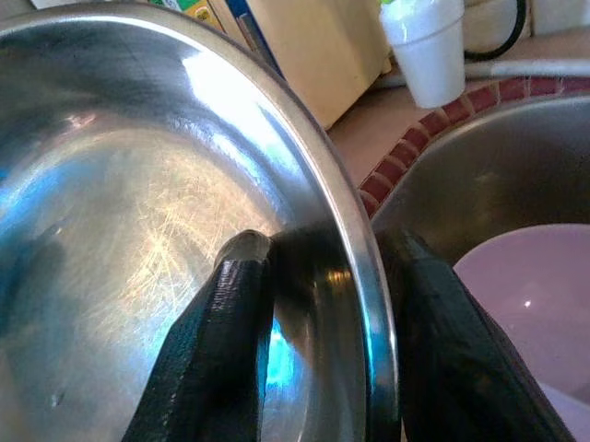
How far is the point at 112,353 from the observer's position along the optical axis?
114mm

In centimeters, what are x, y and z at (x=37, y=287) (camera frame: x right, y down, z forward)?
(-8.9, 2.5, 12.7)

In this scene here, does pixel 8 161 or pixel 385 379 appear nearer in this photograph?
pixel 385 379

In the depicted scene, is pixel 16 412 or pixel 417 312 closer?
pixel 417 312

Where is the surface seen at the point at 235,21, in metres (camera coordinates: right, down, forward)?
(-0.041, -0.137, 0.257)

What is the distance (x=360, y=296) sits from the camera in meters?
0.062

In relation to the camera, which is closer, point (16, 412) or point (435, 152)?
point (16, 412)

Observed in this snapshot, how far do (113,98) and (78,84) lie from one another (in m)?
0.010

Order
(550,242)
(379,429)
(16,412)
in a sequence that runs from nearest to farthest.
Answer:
(379,429) < (16,412) < (550,242)

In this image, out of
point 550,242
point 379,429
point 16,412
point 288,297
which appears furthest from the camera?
point 550,242

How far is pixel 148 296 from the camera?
0.113 m

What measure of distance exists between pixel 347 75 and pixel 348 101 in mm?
20

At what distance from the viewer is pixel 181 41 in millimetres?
79

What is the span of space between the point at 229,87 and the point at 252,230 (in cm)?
3.5

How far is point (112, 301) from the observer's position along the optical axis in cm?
11.8

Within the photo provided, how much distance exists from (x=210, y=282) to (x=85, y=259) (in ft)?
0.246

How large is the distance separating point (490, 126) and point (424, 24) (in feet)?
0.269

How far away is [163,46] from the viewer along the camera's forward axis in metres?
0.084

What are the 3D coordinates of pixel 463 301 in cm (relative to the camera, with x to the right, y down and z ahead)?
(2.9, 1.5, 6.4)

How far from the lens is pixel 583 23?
271 mm

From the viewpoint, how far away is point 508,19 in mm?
282

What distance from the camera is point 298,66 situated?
0.264 metres

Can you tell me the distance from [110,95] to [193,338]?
83mm
